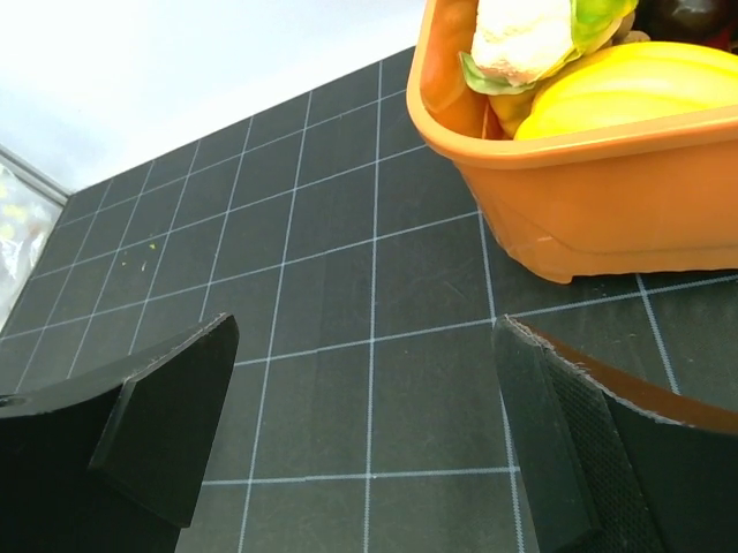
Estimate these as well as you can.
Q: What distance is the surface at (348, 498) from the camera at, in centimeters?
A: approximately 32.9 centimetres
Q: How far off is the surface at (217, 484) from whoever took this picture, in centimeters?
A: approximately 38.4 centimetres
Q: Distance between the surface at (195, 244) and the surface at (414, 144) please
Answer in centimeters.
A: approximately 30.4 centimetres
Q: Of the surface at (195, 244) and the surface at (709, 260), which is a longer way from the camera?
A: the surface at (195, 244)
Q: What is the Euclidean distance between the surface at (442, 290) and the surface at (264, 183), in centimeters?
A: approximately 30.6 centimetres
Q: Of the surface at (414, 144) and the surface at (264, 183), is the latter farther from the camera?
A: yep
